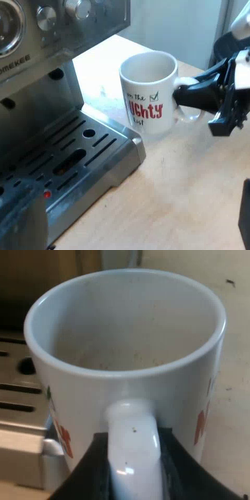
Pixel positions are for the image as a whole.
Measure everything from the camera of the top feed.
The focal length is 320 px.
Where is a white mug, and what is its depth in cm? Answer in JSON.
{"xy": [146, 90], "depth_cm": 40.8}
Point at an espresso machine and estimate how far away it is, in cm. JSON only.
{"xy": [23, 69], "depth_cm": 26.7}
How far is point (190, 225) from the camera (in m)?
0.433
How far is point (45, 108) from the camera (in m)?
0.462
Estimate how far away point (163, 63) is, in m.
0.457
